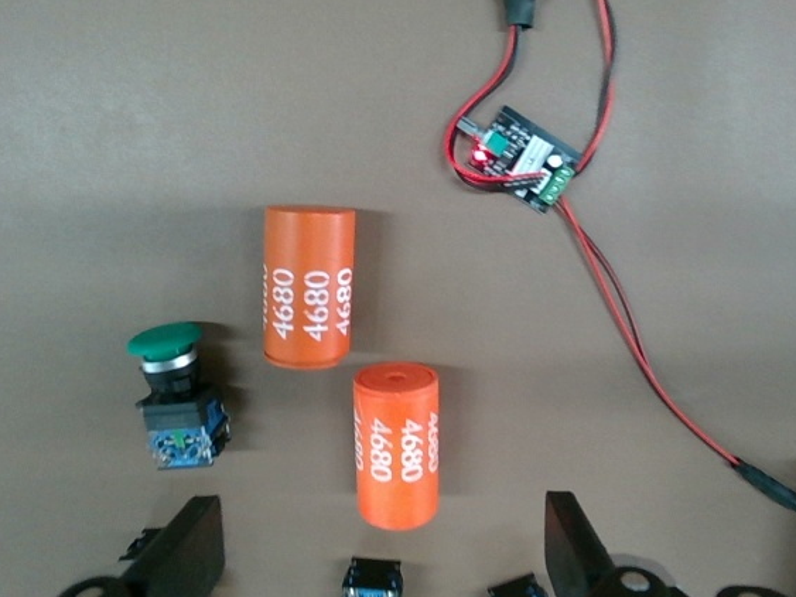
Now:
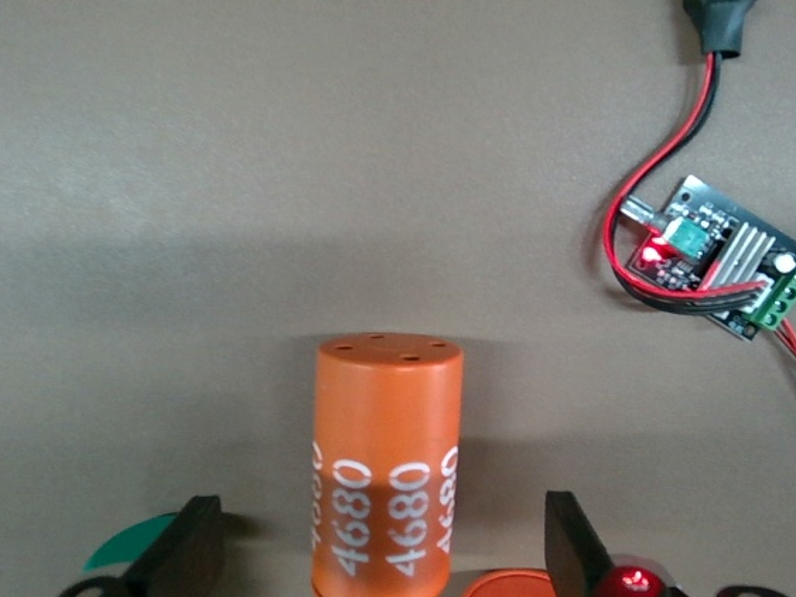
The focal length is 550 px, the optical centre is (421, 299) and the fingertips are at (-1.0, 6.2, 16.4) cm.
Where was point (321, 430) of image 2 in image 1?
[267, 254]
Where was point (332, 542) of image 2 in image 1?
[273, 320]
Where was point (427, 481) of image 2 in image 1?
[328, 284]
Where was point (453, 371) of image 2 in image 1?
[347, 219]
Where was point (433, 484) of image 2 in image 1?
[332, 287]
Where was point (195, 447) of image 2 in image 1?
[194, 280]
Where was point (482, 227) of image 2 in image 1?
[373, 137]
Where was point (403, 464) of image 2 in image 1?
[312, 272]
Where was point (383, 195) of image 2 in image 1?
[311, 115]
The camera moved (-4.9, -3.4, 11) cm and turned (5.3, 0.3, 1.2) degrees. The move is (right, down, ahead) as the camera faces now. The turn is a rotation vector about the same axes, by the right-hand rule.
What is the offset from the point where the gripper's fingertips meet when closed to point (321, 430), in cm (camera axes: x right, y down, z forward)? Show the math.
In image 1: (267, 254)
Lens distortion: small
Corrected for the turn = (267, 254) rotated by (-5.3, -0.3, -1.2) degrees = (264, 308)
Shift in y = 308 - 430 = -122 px
Pixels from centre = 308 - 299 = 9 px
Depth = (focal length × move down - pixels from centre × move ahead) / shift = (550 × (-3.4) - 9 × 11) / (-122) = (-1870 - 99) / (-122) = -1969 / (-122) = 16.1 cm
Right of the camera = (x - centre x) × depth / focal length = (321 - 421) × 16.1 / 550 = -2.9 cm
Down from the camera = (y - centre y) × depth / focal length = (430 - 299) × 16.1 / 550 = 3.8 cm
From the fingertips = (right, down, depth) - fingertips = (-2.9, 3.8, 16.1) - (-1.0, 6.2, 16.4) = (-1.9, -2.4, -0.3) cm
Between the fingers? no
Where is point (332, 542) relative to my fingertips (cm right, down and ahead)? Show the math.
In image 1: (273, 320)
Lens distortion: small
Corrected for the turn = (273, 320) rotated by (-5.3, -0.3, -1.2) degrees = (270, 375)
Shift in y = 375 - 542 = -167 px
Pixels from centre = 375 - 299 = 76 px
Depth = (focal length × move down - pixels from centre × move ahead) / shift = (550 × (-3.4) - 76 × 11) / (-167) = (-1870 - 836) / (-167) = -2706 / (-167) = 16.2 cm
Right of the camera = (x - centre x) × depth / focal length = (332 - 421) × 16.2 / 550 = -2.6 cm
Down from the camera = (y - centre y) × depth / focal length = (542 - 299) × 16.2 / 550 = 7.2 cm
From the fingertips = (right, down, depth) - fingertips = (-2.6, 7.2, 16.2) - (-1.0, 6.2, 16.4) = (-1.6, 1.0, -0.2) cm
Between the fingers? yes
